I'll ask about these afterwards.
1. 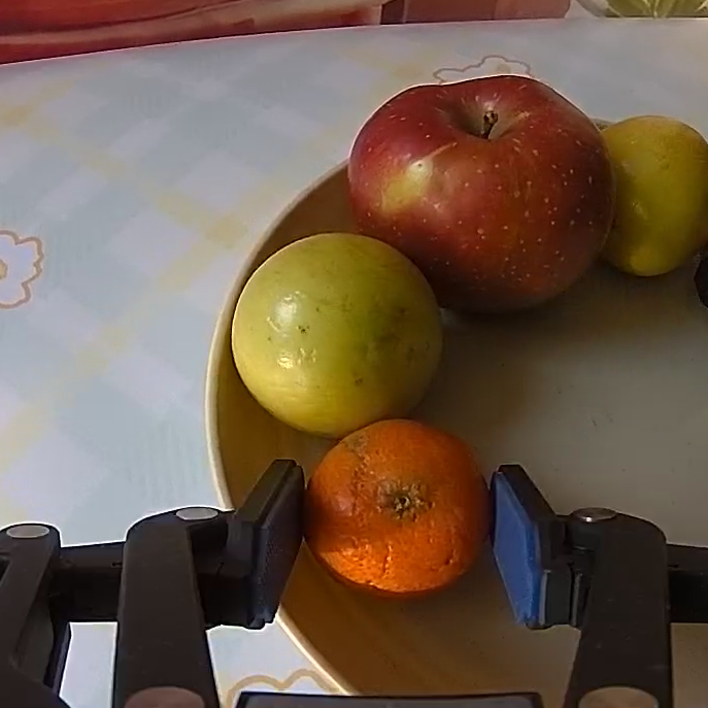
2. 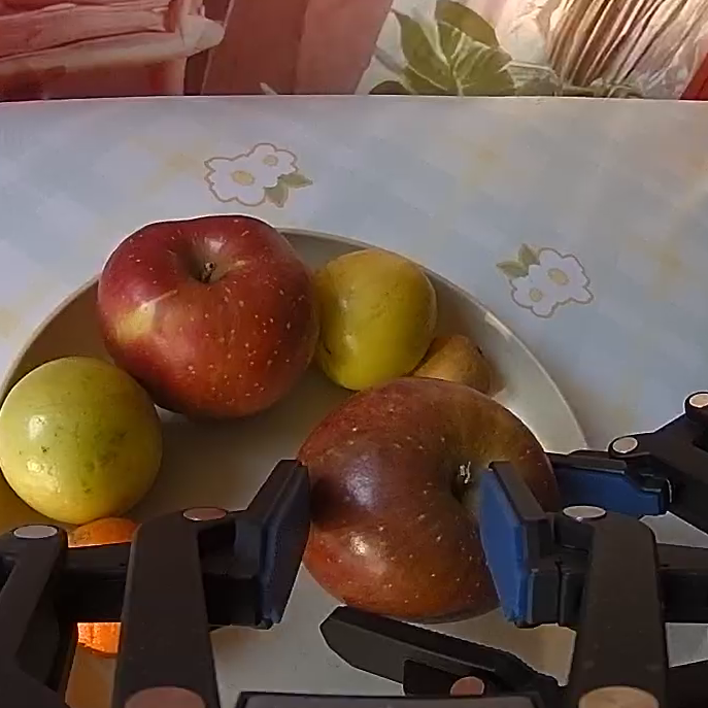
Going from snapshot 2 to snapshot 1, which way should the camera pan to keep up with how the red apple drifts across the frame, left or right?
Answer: Right
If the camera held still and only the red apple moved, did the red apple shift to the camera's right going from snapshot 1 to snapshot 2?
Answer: No
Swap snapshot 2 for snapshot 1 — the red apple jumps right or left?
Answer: Right
